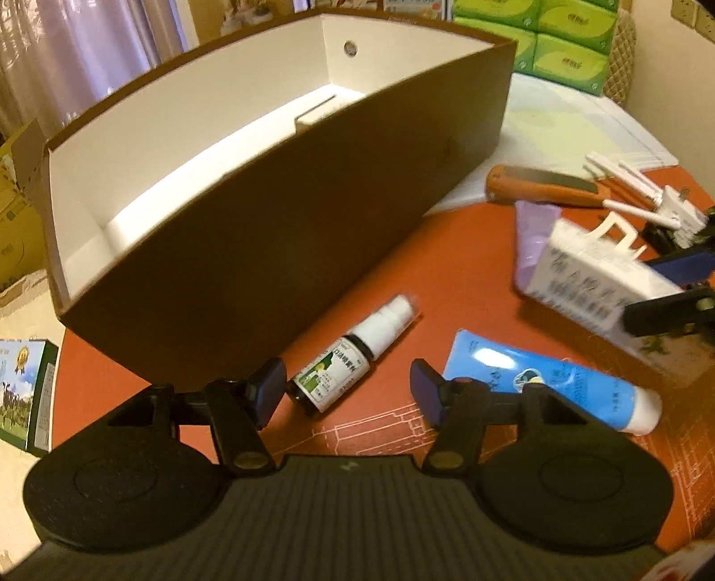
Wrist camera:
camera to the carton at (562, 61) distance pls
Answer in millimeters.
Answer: Somewhere near 356 millimeters.
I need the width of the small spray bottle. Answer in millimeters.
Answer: 23 millimeters
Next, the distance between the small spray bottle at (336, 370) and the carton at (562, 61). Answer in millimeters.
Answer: That's roughly 556 millimeters.
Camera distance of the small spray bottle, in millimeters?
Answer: Somewhere near 163 millimeters.
